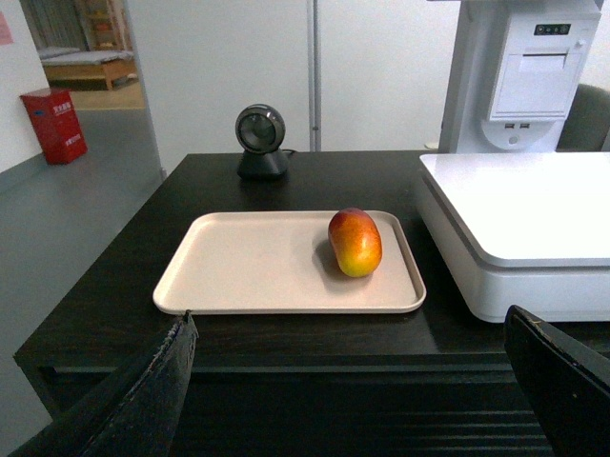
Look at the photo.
<question>How far from the camera would you say the spot at pixel (457, 130) is? Tell me briefly.</question>
<answer>It's roughly 656 millimetres from the lens.</answer>
<question>Tell me if the mango located at (355, 242) is nearer to the camera than 800 millimetres. Return a boolean.</question>
<answer>True</answer>
<question>Give the range difference of the spot at pixel (560, 100) relative to the spot at pixel (113, 347). Tell me briefly.</question>
<answer>About 200 millimetres.</answer>
